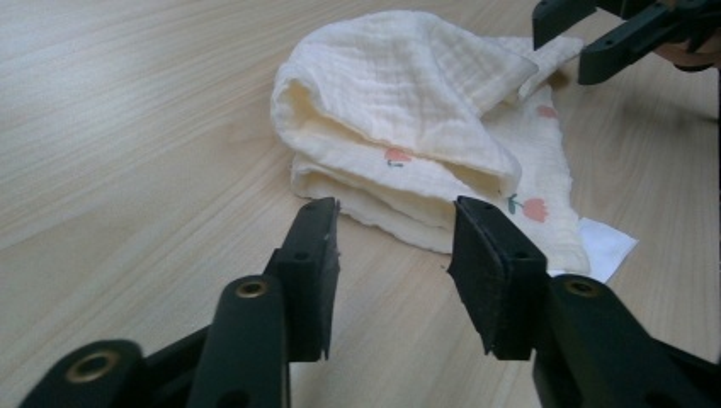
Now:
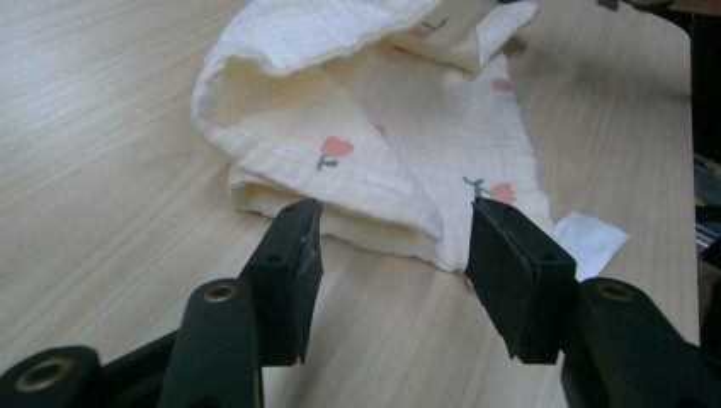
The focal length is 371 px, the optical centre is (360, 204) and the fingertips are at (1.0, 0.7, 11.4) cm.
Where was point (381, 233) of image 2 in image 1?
[422, 229]
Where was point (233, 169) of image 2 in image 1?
[299, 158]
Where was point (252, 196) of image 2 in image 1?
[310, 184]
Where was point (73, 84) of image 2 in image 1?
[174, 74]
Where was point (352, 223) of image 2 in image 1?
[397, 217]
